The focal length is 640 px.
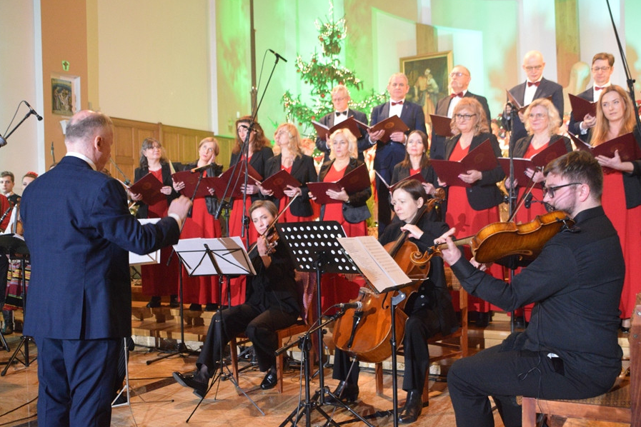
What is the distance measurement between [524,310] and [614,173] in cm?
118

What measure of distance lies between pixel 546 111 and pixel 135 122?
883cm

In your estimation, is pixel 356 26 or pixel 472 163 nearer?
pixel 472 163

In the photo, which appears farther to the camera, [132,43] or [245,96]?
[245,96]

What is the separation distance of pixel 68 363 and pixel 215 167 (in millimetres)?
3867

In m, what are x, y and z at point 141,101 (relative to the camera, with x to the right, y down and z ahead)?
(-3.44, -2.15, 12.24)

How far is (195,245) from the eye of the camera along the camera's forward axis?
14.1 feet

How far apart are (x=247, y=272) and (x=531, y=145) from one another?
2505 millimetres

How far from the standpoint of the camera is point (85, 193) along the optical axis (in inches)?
103

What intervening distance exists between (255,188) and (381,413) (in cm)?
258

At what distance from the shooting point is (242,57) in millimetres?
14323

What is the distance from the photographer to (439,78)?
12432mm

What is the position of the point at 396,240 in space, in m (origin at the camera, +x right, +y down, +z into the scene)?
(0.48, 0.17, 4.06)

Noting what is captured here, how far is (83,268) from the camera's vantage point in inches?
104

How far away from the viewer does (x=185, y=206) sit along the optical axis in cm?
284

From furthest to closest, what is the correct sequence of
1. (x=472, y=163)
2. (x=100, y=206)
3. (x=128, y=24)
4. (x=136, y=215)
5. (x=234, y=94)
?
(x=234, y=94) > (x=128, y=24) > (x=136, y=215) > (x=472, y=163) > (x=100, y=206)

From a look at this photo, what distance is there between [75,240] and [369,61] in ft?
37.6

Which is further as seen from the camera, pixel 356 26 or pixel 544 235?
pixel 356 26

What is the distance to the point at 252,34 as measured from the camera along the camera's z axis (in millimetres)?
13828

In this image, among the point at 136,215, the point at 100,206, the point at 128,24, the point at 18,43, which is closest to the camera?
the point at 100,206

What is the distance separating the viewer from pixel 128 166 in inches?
476

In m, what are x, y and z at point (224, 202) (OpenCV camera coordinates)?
(-0.89, -0.10, 5.91)

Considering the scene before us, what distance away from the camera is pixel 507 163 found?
4601 mm
